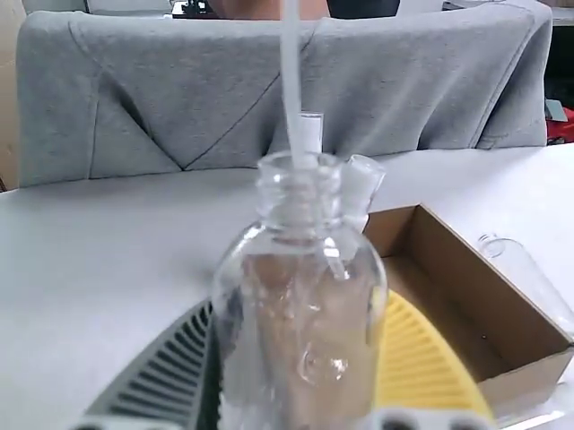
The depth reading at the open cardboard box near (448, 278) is 316 millimeters.
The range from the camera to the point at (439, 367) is 86 millimeters.
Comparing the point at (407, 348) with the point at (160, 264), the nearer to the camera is the point at (407, 348).
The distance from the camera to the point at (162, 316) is 313 millimeters.
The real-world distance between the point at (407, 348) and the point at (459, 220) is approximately 346 millimeters.
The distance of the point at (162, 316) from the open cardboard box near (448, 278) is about 224 millimeters.
